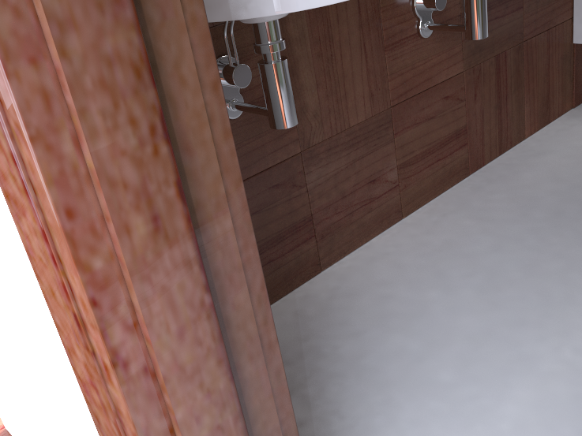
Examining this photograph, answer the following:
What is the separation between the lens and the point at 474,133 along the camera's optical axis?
6.66ft

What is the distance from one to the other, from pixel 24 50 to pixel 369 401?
0.99 metres

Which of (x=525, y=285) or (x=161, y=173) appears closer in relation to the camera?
(x=161, y=173)

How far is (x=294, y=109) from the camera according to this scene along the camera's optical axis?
4.22ft

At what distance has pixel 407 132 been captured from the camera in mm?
1816

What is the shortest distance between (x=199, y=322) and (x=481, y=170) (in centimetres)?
166

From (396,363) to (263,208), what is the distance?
443 millimetres

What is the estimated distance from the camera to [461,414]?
3.94ft

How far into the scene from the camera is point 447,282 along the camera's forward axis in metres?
1.58

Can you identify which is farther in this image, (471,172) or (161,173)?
(471,172)

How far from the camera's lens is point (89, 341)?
55 centimetres

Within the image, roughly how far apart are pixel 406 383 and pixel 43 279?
0.89 meters

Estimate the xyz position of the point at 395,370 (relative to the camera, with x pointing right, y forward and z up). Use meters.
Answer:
(0.20, 1.34, -0.29)

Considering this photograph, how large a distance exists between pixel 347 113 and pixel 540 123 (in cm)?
94

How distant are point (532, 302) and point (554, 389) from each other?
276mm

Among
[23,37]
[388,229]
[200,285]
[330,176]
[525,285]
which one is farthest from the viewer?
[388,229]

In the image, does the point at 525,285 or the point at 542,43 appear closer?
the point at 525,285

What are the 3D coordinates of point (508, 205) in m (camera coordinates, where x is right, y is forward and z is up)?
(0.59, 1.86, 0.03)

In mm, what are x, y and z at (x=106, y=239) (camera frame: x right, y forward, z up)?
(-132, 510, -15)

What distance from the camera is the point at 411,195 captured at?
6.19 ft

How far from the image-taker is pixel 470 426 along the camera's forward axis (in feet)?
3.84

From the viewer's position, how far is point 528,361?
1.29m

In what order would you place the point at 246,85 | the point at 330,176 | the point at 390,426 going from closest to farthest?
the point at 390,426
the point at 246,85
the point at 330,176
